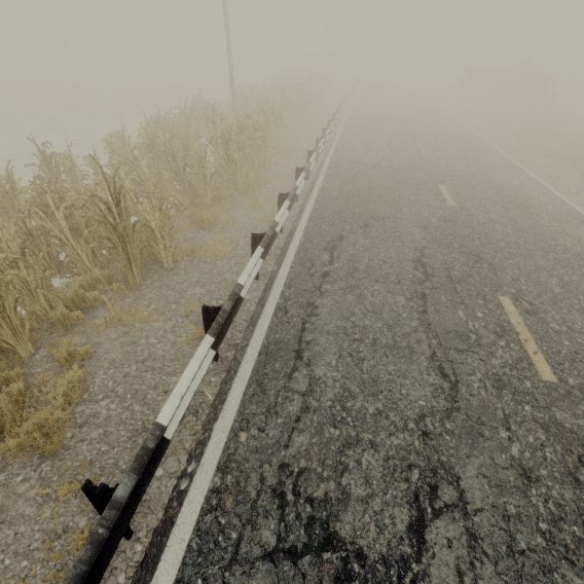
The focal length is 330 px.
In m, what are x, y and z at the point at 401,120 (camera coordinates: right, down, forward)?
(6.49, -10.21, 20.02)

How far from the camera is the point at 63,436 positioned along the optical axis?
336cm

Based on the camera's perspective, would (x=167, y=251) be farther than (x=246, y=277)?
Yes

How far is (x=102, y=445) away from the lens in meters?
3.31

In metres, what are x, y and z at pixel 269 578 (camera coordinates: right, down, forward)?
(-0.17, 2.13, 2.42)

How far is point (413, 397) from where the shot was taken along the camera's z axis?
378 cm

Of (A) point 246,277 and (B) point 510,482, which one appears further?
(A) point 246,277

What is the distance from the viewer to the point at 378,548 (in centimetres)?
260

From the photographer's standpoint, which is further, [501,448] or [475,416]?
[475,416]

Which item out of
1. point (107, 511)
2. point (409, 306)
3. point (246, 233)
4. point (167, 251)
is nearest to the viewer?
point (107, 511)

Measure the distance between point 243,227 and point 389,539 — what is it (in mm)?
6403

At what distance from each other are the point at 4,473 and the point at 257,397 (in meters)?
2.52

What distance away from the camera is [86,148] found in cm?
1445

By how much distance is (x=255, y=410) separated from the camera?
3.58 metres

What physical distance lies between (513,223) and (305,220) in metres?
4.96

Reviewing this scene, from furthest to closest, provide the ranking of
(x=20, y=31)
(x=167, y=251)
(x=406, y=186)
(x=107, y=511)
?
(x=20, y=31) → (x=406, y=186) → (x=167, y=251) → (x=107, y=511)

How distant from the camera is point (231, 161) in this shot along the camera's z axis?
9.10 meters

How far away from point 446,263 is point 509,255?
1488mm

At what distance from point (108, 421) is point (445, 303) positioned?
491cm

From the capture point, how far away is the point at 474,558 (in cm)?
258

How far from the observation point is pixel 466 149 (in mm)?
14634
